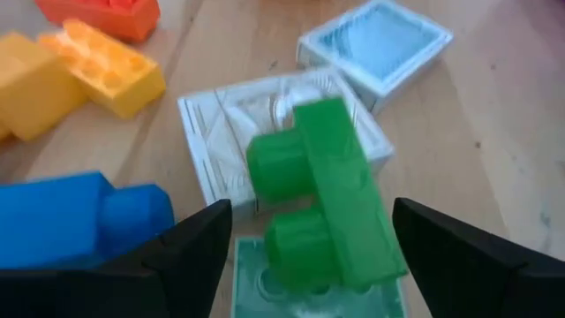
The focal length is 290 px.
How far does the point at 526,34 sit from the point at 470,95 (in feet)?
0.367

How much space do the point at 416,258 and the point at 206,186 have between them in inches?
3.20

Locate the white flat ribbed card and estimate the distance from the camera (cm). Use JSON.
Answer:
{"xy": [224, 119], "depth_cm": 13.7}

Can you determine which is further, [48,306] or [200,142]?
[200,142]

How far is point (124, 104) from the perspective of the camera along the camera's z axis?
0.149 m

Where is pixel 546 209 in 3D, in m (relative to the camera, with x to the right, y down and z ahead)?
(0.136, 0.026, 0.147)

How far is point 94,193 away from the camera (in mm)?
100

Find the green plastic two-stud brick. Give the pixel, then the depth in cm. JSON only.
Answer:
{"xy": [319, 199], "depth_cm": 9.2}

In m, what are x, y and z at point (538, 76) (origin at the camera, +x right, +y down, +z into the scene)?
(0.186, -0.061, 0.208)

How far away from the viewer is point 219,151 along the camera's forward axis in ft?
0.418

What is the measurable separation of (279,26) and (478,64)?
15.1 cm

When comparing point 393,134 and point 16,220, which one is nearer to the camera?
point 16,220

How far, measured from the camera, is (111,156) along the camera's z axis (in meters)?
0.143

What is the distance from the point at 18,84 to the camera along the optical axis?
0.421 feet

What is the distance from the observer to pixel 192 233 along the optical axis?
74 millimetres

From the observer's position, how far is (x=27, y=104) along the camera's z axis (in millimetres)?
135

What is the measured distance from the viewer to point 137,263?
5.9 cm

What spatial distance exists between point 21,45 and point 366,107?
0.582 ft

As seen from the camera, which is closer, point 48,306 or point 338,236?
point 48,306
